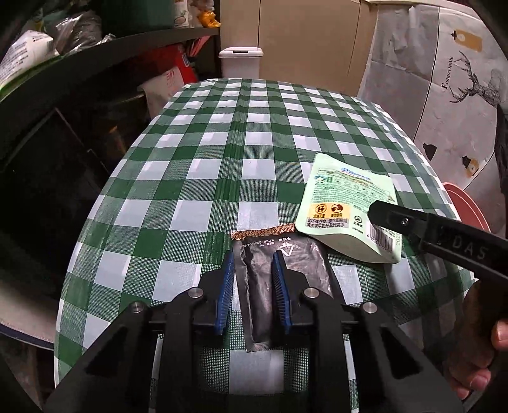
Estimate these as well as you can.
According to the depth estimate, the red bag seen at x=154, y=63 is 429 mm from the camera.
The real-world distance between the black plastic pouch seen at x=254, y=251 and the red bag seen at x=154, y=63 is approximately 646 mm.
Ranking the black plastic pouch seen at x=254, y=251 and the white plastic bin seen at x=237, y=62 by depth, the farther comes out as the white plastic bin.
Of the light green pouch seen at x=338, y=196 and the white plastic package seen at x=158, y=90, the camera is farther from the white plastic package.
